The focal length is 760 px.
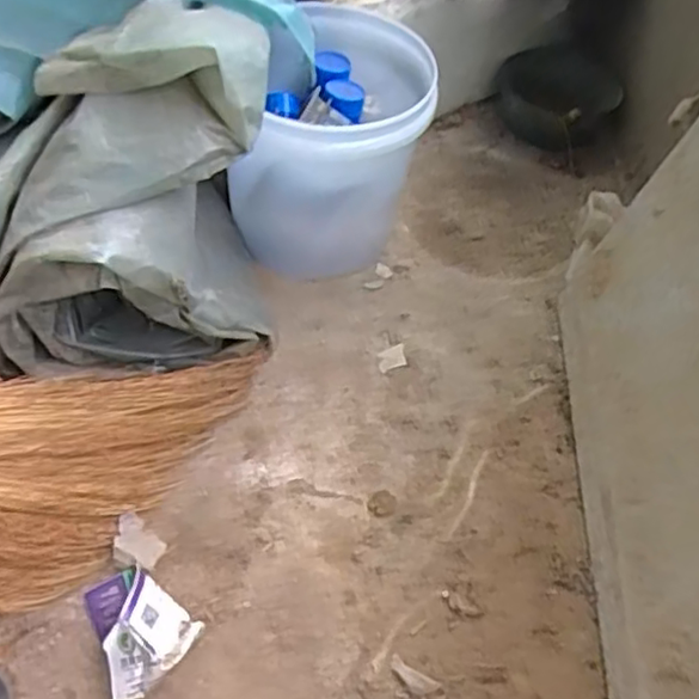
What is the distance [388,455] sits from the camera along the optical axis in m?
0.79

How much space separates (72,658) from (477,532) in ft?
1.25

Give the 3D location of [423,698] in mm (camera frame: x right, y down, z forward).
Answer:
(62, 295, 652)

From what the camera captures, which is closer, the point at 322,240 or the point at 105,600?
the point at 105,600

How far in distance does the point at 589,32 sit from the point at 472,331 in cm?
55.1

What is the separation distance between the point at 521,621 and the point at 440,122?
0.68 m

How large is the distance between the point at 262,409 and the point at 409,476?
0.556 feet

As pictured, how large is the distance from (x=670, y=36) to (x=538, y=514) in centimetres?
60.8

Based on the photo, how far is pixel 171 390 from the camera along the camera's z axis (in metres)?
0.75

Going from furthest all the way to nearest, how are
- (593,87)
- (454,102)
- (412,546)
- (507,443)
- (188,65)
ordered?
(593,87)
(454,102)
(507,443)
(412,546)
(188,65)

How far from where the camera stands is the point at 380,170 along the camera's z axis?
0.76 metres

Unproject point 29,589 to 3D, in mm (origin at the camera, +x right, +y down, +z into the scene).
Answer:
(-276, 207, 655)

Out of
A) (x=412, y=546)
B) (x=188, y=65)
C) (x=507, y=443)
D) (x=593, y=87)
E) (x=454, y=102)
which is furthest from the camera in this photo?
(x=593, y=87)

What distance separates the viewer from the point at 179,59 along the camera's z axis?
606 mm

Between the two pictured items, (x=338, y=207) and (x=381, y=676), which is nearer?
(x=381, y=676)

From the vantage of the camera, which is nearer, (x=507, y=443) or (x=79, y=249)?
(x=79, y=249)

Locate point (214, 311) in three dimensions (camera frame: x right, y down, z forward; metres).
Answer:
(-0.134, -0.038, 0.750)

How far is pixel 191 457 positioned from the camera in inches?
29.94

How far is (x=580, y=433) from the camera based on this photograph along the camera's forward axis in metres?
0.81

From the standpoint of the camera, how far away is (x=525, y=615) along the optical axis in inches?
27.61

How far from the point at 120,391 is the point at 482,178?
578mm

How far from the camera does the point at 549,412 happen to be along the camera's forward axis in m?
0.83

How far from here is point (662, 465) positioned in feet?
2.13
